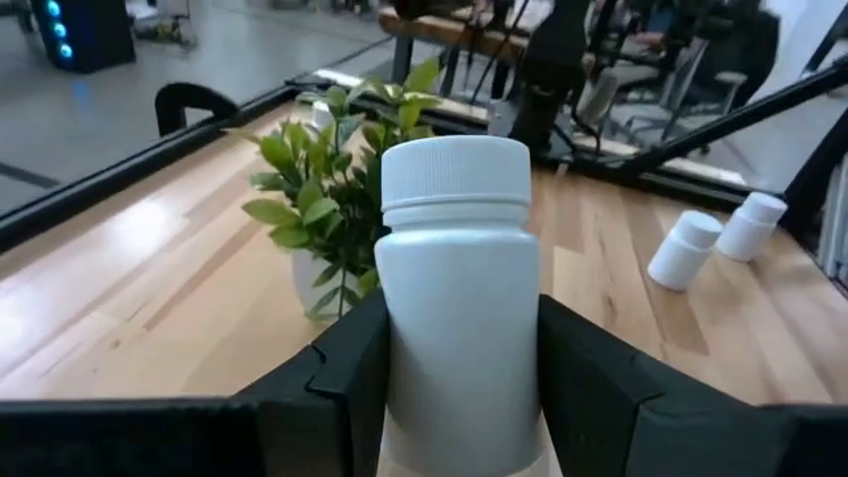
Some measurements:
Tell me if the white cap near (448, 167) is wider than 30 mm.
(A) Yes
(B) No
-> B
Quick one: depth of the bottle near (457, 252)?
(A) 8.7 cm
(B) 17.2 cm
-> A
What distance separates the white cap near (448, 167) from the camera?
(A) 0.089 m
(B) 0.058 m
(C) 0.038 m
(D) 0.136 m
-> A
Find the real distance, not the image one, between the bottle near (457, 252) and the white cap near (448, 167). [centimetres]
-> 1.8 cm
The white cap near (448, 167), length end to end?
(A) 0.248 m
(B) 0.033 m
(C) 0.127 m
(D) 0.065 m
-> B
